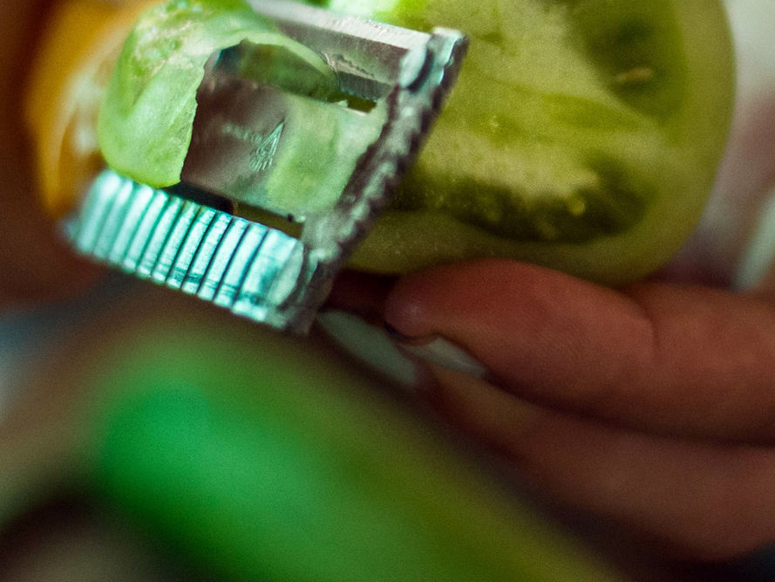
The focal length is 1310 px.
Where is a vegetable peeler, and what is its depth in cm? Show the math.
Location: (279, 167)
Edge pixels: (141, 277), (452, 30)
Span in the image = √((452 − 141)² + (277 − 30)²) = 397 px
Actual span ≈ 5.0 cm
Distance = focal length × actual span / span in the image = 1310 × 5.0 / 397 = 16.5 cm
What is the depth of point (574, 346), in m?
0.179
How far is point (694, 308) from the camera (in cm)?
19.6
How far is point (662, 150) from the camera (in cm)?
18.5
